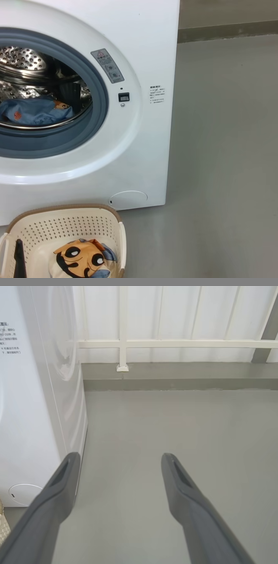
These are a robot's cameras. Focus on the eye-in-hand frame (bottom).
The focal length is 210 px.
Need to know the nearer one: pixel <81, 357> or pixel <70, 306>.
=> pixel <70, 306>
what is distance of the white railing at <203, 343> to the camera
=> 1.24 meters
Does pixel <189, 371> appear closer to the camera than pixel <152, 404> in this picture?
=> no
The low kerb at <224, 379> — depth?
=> 1.23 meters
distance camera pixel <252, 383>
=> 1.26 meters
